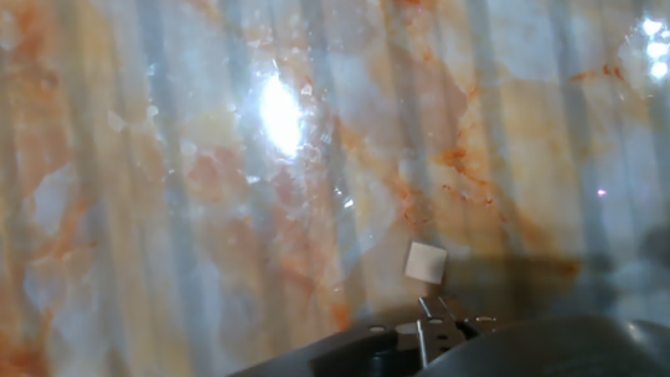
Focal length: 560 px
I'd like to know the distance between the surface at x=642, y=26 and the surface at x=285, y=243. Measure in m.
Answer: Somewhere around 0.231 metres.
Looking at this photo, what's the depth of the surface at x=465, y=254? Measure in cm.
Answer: Somewhere near 31.1 centimetres.
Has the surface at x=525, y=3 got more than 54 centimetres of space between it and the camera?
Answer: no
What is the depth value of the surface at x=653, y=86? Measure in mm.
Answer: 307 millimetres.
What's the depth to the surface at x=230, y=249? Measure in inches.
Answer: It's roughly 12.4 inches from the lens.
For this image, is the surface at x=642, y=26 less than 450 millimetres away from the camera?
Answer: yes
